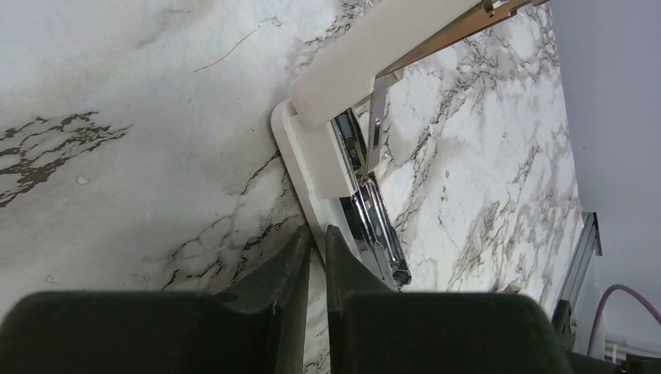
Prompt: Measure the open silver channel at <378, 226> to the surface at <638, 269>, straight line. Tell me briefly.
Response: Approximately 0.669 m.

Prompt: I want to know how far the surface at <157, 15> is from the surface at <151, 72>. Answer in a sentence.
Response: The distance is about 0.020 m.

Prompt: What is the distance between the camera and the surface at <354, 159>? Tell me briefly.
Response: Estimated at 0.139 m.

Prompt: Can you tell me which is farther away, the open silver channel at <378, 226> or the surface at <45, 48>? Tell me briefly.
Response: Farther: the open silver channel at <378, 226>

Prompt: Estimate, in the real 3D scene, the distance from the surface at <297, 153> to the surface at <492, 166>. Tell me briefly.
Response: About 0.231 m apart.

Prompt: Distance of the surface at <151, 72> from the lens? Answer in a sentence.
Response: It's about 0.113 m away.

